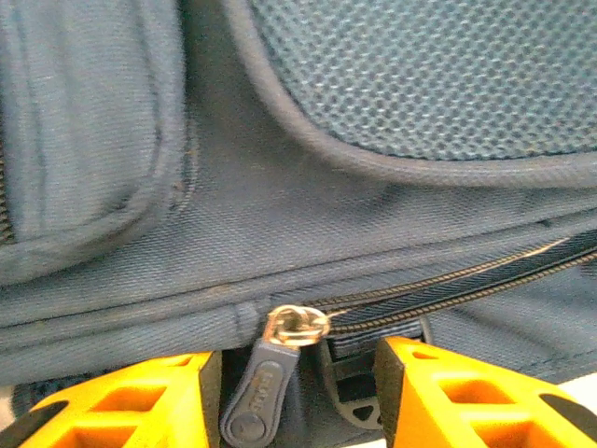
Operator: what is distance of point x=247, y=402 to the camera
Round it. Reply in plain English.
Robot: Around 8 cm.
Operator: what is distance of point x=241, y=229 to the camera
Round it. Reply in plain English.
Robot: Around 7 cm.
Operator: what is distance of point x=399, y=21 to the camera
Round it. Reply in plain English.
Robot: Around 6 cm.
Operator: what is distance of point x=190, y=255 to the camera
Round it. Reply in plain English.
Robot: Around 7 cm.
Operator: what is distance of point x=558, y=214 to the camera
Round it. Reply in plain English.
Robot: Around 8 cm.
Operator: what is distance of point x=289, y=219 to the camera
Round it. Reply in plain English.
Robot: Around 7 cm.
Operator: From where this photo was taken, how far away is point x=77, y=94? Round it. Reply in plain English.
Robot: 6 cm from the camera.
Operator: What's the straight distance from point x=190, y=255 over to point x=399, y=21? Round it. Reply in plain English.
Robot: They're about 6 cm apart.
